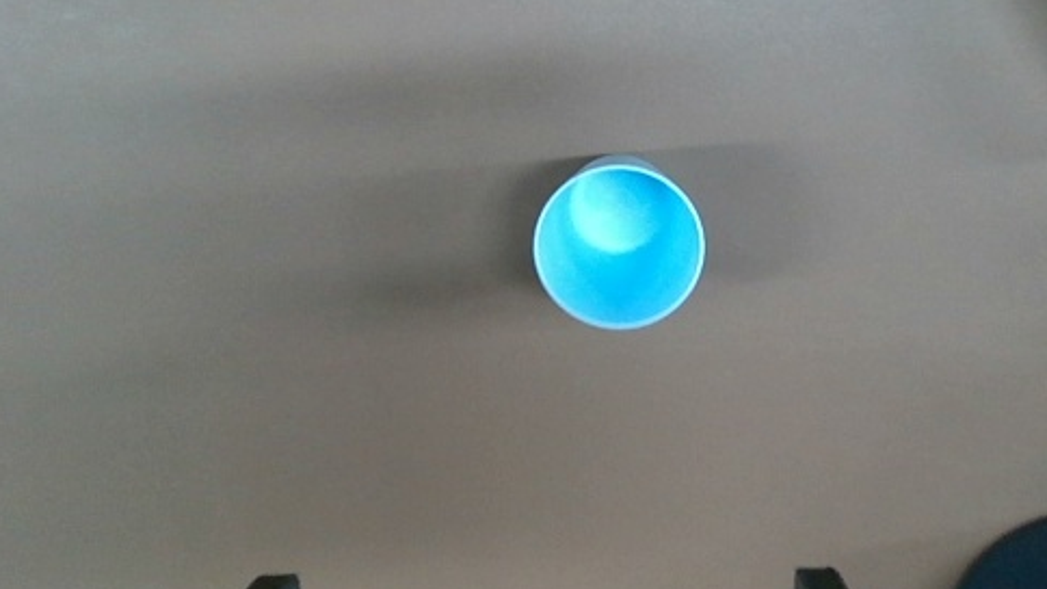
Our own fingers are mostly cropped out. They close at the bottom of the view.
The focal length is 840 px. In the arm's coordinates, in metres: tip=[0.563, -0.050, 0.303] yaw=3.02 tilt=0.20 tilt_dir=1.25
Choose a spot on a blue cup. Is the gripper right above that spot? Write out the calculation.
Blue cup: pixel (617, 234)
Where the gripper would land: (603, 212)
Offset right in the picture ~ 0.008 m
Offset up in the picture ~ -0.012 m
Picture right, in the arm's axes = (cos(yaw), sin(yaw)) = (cos(3.02), sin(3.02)) = (-0.993, 0.121)
Picture up, in the arm's axes = (-sin(yaw), cos(yaw)) = (-0.121, -0.993)
Move = offset right * picture right + offset up * picture up = 0.008 * (-0.993, 0.121) + (-0.012) * (-0.121, -0.993) = (-0.006, 0.013) m
New position = tip + move = (0.563, -0.050) + (-0.006, 0.013) = (0.557, -0.037) m
Distance to move = sqrt((-0.006)**2 + 0.013**2) = 0.014 m
Lined up (within 0.02 m)? 0.014 < 0.02, so yes
